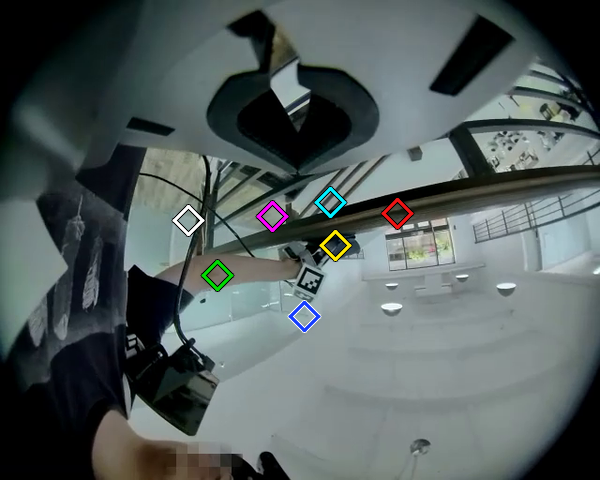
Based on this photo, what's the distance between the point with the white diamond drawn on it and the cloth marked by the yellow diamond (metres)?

approximately 3.10 m

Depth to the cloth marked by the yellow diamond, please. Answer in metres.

approximately 0.37 m

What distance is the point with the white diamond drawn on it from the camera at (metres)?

approximately 2.40 m

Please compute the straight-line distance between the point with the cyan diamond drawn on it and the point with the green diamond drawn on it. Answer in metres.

approximately 1.80 m

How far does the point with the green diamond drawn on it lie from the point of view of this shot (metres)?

approximately 0.33 m

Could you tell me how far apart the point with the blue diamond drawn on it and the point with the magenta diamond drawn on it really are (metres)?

approximately 2.40 m

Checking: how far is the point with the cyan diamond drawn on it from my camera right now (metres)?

approximately 1.89 m

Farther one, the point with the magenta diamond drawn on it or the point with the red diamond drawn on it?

the point with the magenta diamond drawn on it

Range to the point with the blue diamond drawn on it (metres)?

approximately 3.11 m

